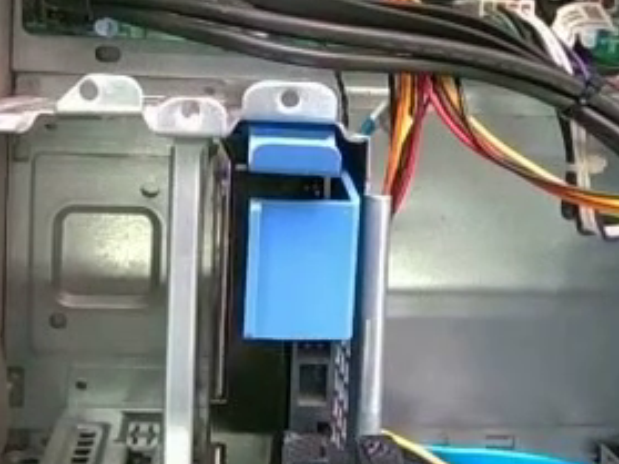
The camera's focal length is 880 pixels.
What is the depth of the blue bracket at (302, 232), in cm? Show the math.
Physical size ≈ 4.0 cm
Edge pixels: (301, 341), (304, 128)
Size in the image = √((304 - 301)² + (341 - 128)²) = 213 px
Depth = focal length × physical size / size in the image = 880 × 4.0 / 213 = 16.5 cm
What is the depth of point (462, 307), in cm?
33.0
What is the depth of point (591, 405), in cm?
33.7
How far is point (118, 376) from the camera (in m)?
0.313
